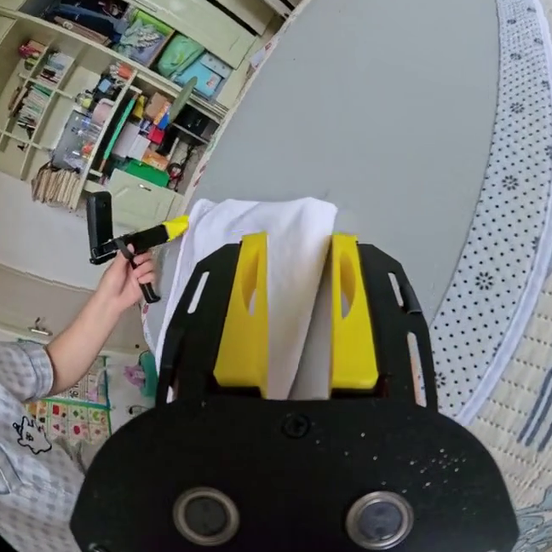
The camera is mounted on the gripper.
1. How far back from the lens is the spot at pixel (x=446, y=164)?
16.8 centimetres
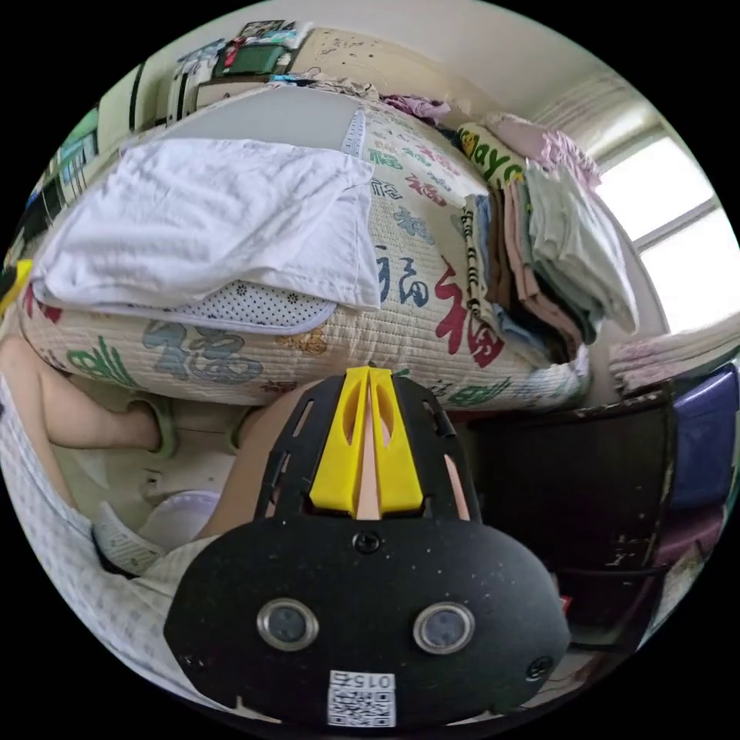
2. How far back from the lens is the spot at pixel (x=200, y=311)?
22.7 centimetres
